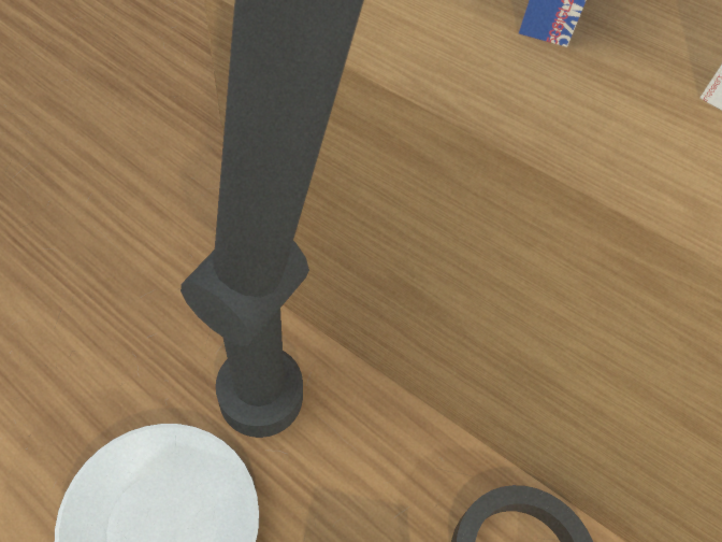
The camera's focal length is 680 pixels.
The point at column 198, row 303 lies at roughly 40 centimeters from the camera.
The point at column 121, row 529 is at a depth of 50 centimeters.
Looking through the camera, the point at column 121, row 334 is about 59 centimeters away.
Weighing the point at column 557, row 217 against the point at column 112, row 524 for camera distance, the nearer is the point at column 557, row 217.
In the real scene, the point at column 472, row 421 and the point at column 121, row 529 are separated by 28 centimeters, point to point.
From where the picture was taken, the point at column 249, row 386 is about 50 centimeters away.
